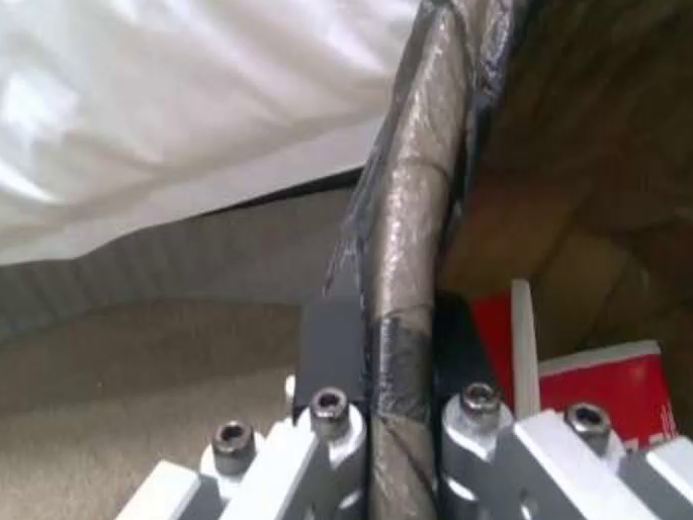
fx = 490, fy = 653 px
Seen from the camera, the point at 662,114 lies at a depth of 19.9 cm.
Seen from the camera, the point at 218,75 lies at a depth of 34.6 cm.
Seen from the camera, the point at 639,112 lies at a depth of 20.0 cm.
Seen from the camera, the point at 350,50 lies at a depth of 33.8 cm.
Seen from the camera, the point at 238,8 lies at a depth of 32.9 cm.
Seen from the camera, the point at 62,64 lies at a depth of 34.2 cm.
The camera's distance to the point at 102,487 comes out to 62.5 cm.
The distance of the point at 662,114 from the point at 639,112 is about 0.9 cm.
